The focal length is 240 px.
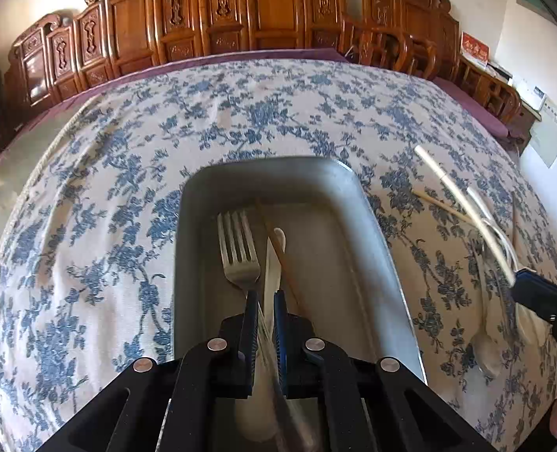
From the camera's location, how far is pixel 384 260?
0.132 meters

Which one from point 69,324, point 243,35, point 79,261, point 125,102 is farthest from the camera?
point 243,35

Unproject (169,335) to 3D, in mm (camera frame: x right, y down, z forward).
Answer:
(-76, 77, 145)

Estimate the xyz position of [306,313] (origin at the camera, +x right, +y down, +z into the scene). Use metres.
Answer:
(0.020, 0.060, 0.159)

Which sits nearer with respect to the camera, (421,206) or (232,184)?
(232,184)

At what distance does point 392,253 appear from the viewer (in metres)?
0.190

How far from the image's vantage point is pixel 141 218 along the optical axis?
0.203 metres

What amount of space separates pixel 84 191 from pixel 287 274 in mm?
262

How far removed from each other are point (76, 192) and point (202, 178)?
0.683 feet

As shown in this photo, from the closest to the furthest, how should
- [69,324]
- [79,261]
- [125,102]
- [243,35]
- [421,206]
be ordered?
[69,324]
[79,261]
[421,206]
[125,102]
[243,35]

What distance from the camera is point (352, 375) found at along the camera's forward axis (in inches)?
2.44

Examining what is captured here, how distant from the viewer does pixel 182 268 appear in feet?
0.419

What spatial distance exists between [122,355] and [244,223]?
5.51 inches

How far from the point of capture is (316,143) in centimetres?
27.2

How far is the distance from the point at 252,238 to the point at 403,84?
0.570 metres

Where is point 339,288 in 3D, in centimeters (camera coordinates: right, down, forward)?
(4.6, 4.6, 17.0)

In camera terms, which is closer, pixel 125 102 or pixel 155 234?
pixel 155 234

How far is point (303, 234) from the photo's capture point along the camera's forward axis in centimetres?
19.5

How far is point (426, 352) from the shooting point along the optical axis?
0.140 metres

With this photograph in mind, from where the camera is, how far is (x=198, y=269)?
0.162 m

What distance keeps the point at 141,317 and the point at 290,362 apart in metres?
0.134

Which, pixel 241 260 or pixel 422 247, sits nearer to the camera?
pixel 241 260

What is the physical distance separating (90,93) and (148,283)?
3.954 feet
